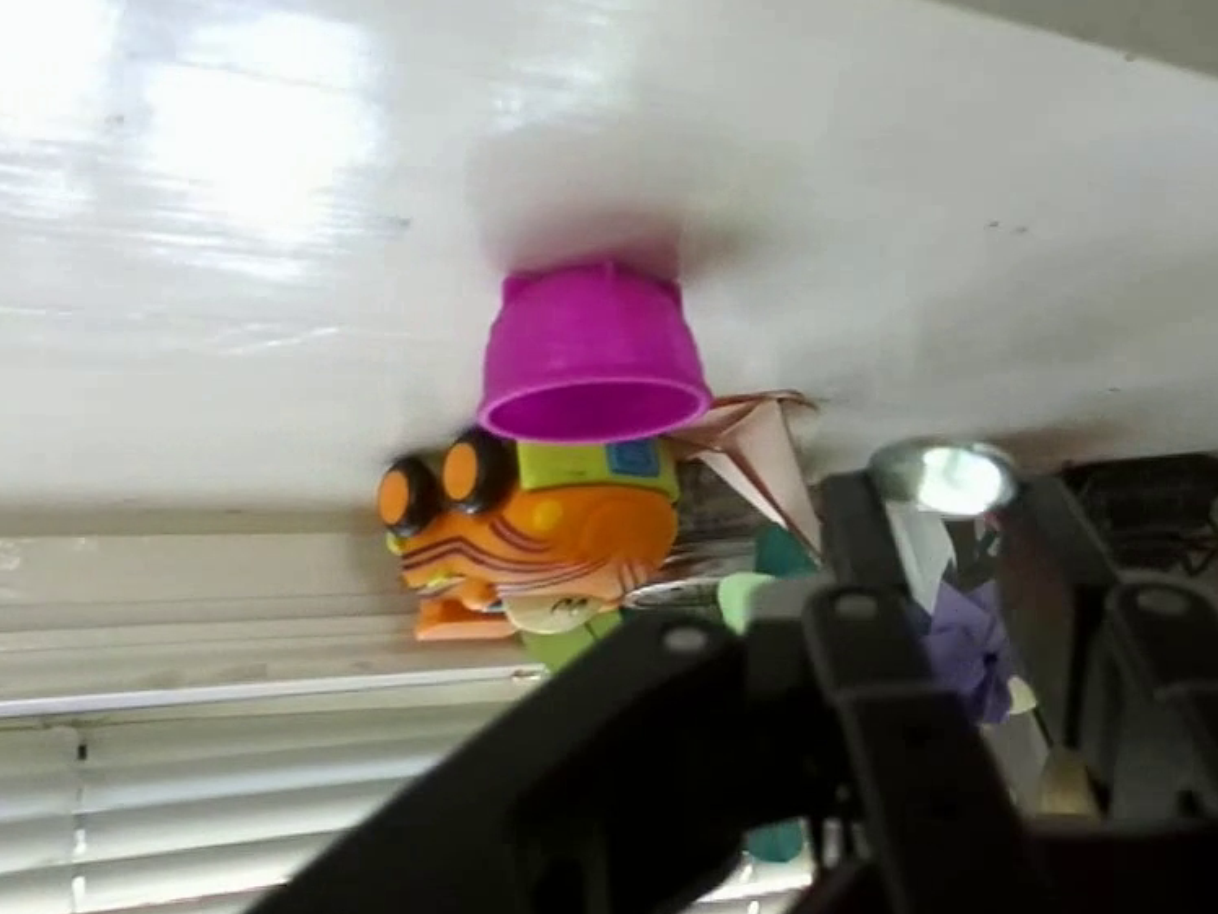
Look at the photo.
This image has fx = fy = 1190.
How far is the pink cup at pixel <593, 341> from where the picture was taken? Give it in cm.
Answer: 28.0 centimetres
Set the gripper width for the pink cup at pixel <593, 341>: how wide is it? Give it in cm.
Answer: 5.1 centimetres
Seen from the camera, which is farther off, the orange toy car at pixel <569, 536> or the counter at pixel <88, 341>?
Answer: The orange toy car
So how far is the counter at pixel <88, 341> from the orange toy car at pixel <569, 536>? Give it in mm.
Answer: 167 millimetres
